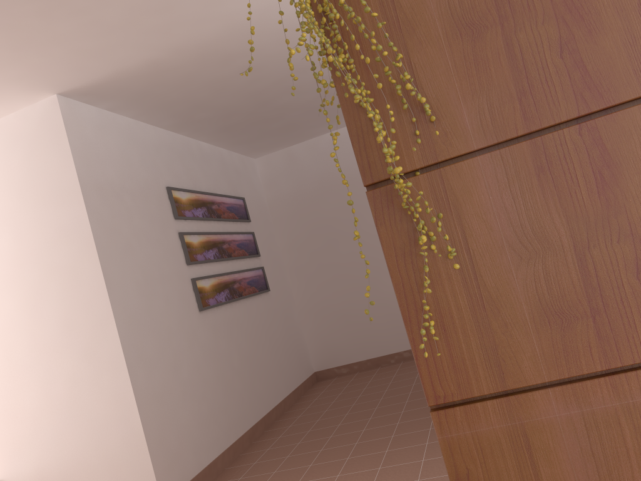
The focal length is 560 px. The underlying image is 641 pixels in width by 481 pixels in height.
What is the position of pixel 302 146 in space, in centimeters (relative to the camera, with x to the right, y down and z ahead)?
(-20, -100, 595)

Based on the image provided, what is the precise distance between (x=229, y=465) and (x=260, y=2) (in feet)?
9.61

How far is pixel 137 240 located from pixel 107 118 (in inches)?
32.8

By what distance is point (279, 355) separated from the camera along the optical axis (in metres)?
5.18

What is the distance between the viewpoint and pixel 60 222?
10.5ft

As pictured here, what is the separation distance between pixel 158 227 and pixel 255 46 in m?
1.39

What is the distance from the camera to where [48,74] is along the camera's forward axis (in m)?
2.95

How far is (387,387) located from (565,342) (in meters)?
3.98

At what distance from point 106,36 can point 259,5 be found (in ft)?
2.57

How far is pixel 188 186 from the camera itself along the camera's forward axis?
4.43 m

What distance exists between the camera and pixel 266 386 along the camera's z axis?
4.74m

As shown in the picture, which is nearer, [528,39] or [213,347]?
[528,39]

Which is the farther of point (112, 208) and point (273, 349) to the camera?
point (273, 349)

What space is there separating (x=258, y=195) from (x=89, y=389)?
3.06 metres

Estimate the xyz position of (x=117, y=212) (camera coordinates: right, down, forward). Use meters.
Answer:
(-1.26, -0.18, 3.45)

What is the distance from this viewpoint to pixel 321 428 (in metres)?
4.05

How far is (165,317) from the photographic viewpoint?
11.8 feet

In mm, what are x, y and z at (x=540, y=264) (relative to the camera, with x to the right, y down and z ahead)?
(360, 39, 908)

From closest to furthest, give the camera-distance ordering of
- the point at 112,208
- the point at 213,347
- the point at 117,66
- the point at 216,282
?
the point at 117,66, the point at 112,208, the point at 213,347, the point at 216,282

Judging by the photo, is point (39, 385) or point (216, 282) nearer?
point (39, 385)

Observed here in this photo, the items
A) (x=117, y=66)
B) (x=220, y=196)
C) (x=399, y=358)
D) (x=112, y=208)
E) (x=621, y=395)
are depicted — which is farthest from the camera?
(x=399, y=358)

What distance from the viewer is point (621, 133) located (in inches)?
34.3

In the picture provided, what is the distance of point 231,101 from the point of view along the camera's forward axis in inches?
163
